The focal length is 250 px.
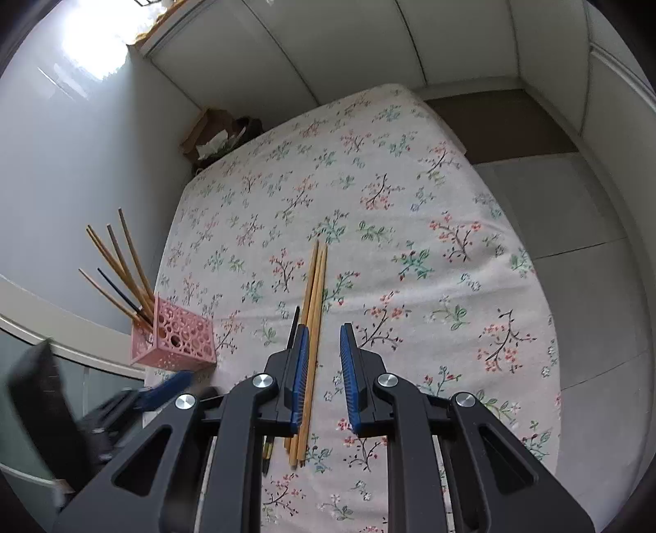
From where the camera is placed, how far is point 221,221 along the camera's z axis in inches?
16.56

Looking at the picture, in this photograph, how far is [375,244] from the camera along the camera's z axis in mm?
266

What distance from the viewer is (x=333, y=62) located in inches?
24.17

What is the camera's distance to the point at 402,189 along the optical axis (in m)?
0.276

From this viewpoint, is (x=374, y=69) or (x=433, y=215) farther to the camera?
(x=374, y=69)

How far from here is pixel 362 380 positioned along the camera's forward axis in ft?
0.267

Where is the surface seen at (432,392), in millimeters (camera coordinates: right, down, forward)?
(91, 100, 181)

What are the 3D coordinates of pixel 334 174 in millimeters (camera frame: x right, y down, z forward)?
(15, -135, 334)

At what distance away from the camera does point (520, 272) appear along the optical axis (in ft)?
0.594

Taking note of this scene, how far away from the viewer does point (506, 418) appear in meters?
0.138

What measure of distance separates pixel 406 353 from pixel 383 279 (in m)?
0.077

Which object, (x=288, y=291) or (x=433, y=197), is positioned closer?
(x=433, y=197)

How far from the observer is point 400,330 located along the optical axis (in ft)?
0.713

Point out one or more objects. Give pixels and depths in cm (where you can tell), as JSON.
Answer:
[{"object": "black chopstick", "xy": [293, 328]}, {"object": "wooden chopsticks", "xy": [314, 328]}, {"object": "basket", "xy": [174, 342], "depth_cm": 26.4}]

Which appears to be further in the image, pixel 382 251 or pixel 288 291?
pixel 288 291

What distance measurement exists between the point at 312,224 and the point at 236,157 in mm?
315

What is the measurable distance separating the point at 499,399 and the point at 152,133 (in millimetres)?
962

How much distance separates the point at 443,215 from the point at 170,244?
0.523 m
